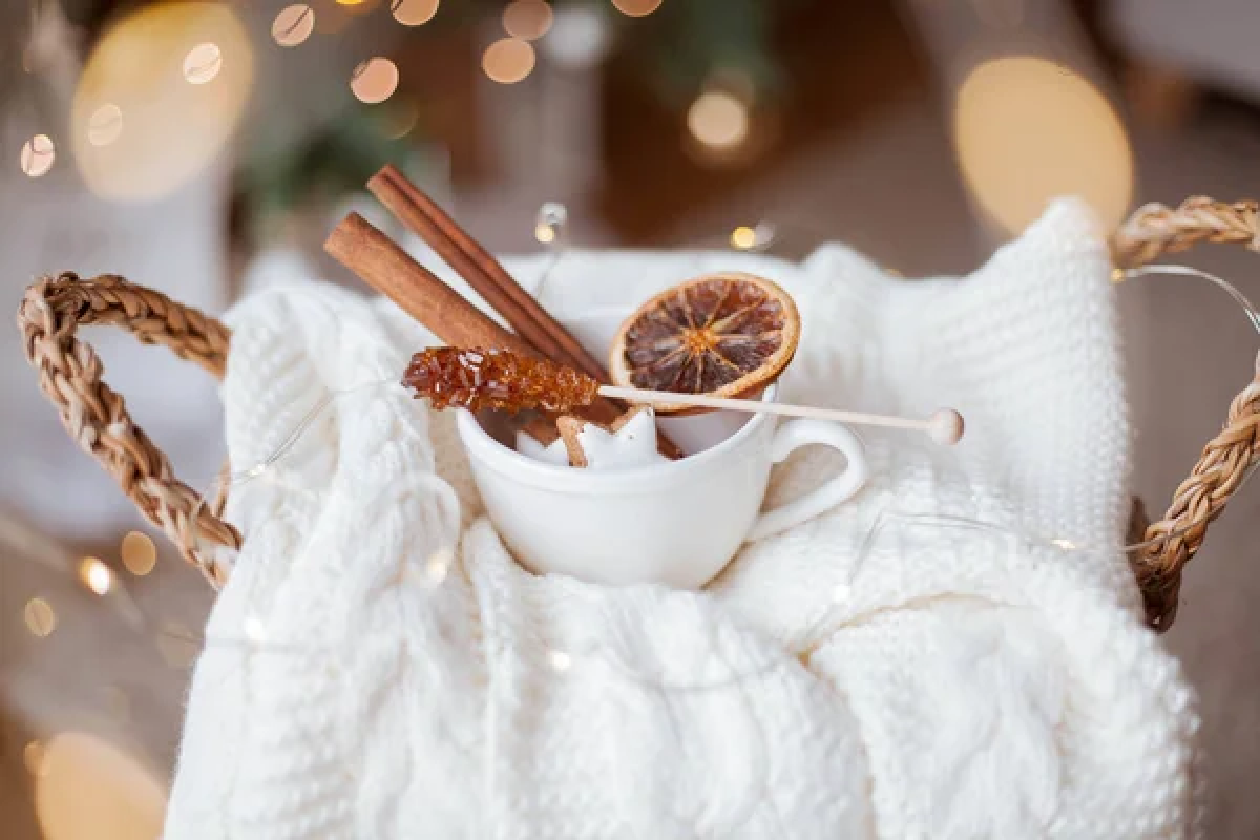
**Straight-line distance, the white stirring stick at (931, 427) to the cinnamon stick at (490, 282)?**
About 0.159 metres apart.

**In the real world, how wide is the amber sugar crystal?**
Around 0.017 metres, I'd say.

**how far away is the dried orange slice at (708, 339) from the amber sugar crystal at (496, 381)**
The distance is about 0.072 metres.

**Pick the larger object: the dried orange slice or the white ceramic mug.**
The white ceramic mug, by longest dimension.

